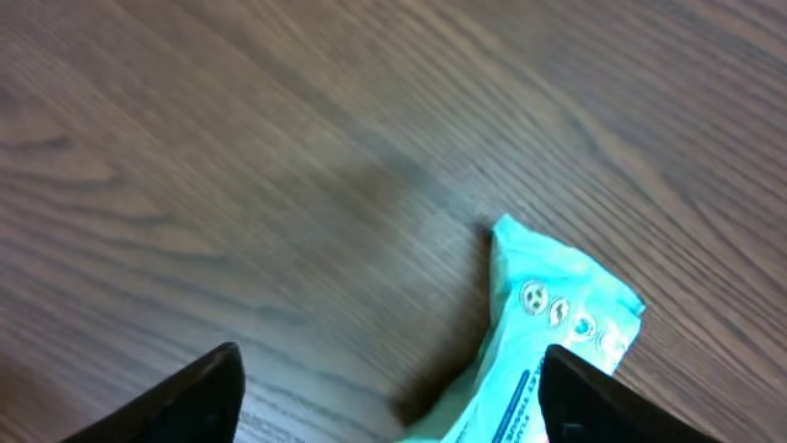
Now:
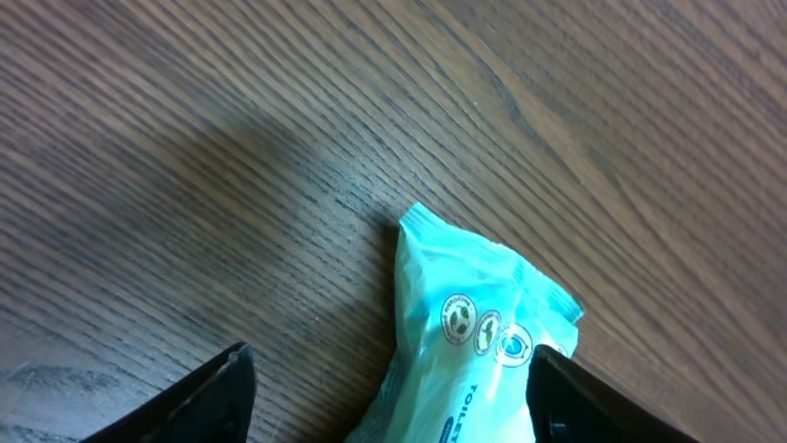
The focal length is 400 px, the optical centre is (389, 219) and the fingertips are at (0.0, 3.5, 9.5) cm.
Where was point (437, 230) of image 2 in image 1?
[522, 236]
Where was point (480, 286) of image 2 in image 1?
[553, 277]
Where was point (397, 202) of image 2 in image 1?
[493, 214]
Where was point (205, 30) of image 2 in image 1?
[370, 102]
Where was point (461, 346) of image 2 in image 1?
[536, 317]
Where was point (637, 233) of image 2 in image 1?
[716, 248]
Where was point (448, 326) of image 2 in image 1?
[525, 301]
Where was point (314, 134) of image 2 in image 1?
[435, 168]
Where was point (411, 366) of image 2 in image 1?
[498, 329]
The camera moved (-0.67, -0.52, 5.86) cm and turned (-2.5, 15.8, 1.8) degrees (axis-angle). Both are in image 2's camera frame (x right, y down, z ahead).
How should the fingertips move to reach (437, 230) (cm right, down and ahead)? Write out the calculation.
Match in image 1: (522, 236)
Lens distortion: small
With the camera's turn undone = (522, 236) rotated by (2.5, -15.8, -1.8) degrees = (407, 216)
Disparity in x = 407 − 437 = -30 px
Pixels from centre = 407 − 389 = 18 px
Depth = (focal length × move right − pixels from centre × move ahead) / disparity = (400 × (-0.67) − 18 × 5.86) / (-30) = (-268 − 105.48) / (-30) = -373.48 / (-30) = 12.4 cm
Right of the camera = (x − centre x) × depth / focal length = (437 − 389) × 12.4 / 400 = 1.5 cm
Down from the camera = (y − centre y) × depth / focal length = (230 − 219) × 12.4 / 400 = 0.3 cm
From the fingertips = (right, down, depth) − fingertips = (1.5, 0.3, 12.4) − (0.0, 3.5, 9.5) = (1.5, -3.2, 2.9) cm
Between the fingers? no
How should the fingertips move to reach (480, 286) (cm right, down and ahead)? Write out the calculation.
Match in image 1: (553, 277)
Lens distortion: small
With the camera's turn undone = (553, 277) rotated by (2.5, -15.8, -1.8) degrees = (435, 253)
Disparity in x = 435 − 480 = -45 px
Pixels from centre = 435 − 389 = 46 px
Depth = (focal length × move right − pixels from centre × move ahead) / disparity = (400 × (-0.67) − 46 × 5.86) / (-45) = (-268 − 269.56) / (-45) = -537.56 / (-45) = 11.9 cm
Right of the camera = (x − centre x) × depth / focal length = (480 − 389) × 11.9 / 400 = 2.7 cm
Down from the camera = (y − centre y) × depth / focal length = (286 − 219) × 11.9 / 400 = 2.0 cm
From the fingertips = (right, down, depth) − fingertips = (2.7, 2.0, 11.9) − (0.0, 3.5, 9.5) = (2.7, -1.5, 2.4) cm
Between the fingers? no
